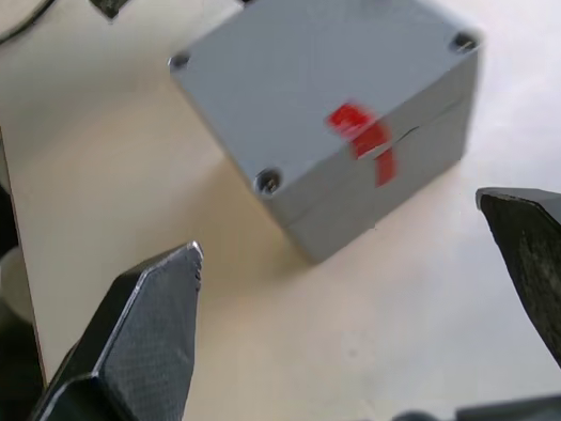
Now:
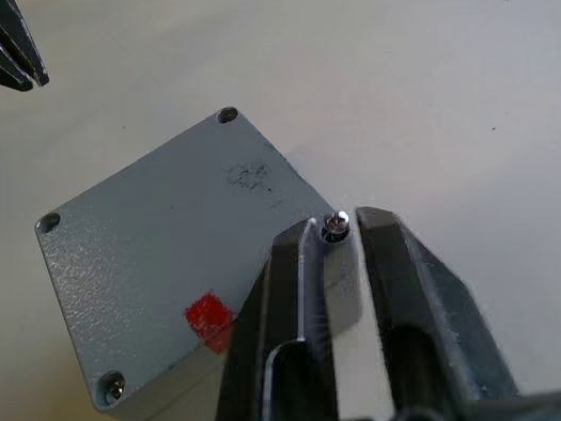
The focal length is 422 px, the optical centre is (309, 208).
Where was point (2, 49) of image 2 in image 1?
out of view
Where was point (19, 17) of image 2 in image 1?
out of view
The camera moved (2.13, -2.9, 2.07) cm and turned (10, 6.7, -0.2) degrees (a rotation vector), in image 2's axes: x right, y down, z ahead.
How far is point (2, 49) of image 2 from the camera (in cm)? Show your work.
Same point in image 1: out of view, so can't triangulate
Depth ≈ 13.2 cm
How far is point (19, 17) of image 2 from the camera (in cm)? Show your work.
Same point in image 1: out of view, so can't triangulate
Depth ≈ 13.7 cm
